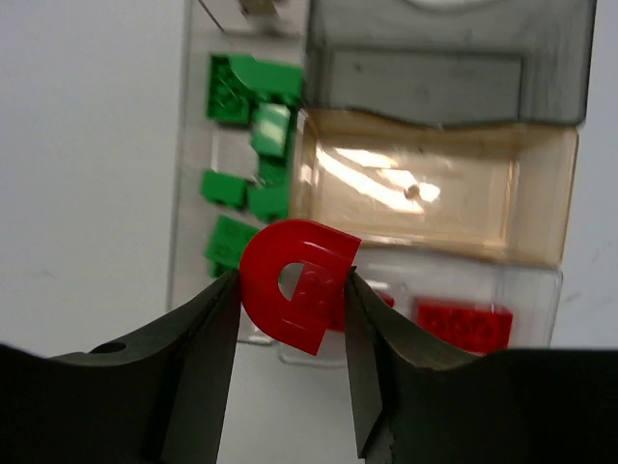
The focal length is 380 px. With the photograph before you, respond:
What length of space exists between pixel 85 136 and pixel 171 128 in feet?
0.249

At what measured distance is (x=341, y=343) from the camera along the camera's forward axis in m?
0.298

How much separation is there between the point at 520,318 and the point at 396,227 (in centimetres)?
10.4

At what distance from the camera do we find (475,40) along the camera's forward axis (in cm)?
26.1

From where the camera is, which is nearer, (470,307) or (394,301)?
(470,307)

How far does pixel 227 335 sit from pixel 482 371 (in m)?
0.093

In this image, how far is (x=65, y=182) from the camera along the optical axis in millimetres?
317

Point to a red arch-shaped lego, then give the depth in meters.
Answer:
[290,321], 0.145 meters

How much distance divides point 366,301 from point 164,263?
24.3 centimetres

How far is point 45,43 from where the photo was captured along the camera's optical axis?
0.311m

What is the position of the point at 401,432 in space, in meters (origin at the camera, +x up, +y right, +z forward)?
(-0.034, 0.016, 0.066)

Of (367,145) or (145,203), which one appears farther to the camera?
(145,203)

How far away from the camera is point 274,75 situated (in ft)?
0.789

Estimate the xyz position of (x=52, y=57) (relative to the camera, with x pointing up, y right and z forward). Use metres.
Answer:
(0.150, -0.214, 0.311)

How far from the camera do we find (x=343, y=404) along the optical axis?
0.989ft

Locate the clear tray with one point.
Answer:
(434, 257)

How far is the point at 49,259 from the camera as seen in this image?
1.058 feet

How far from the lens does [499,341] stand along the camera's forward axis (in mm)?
259
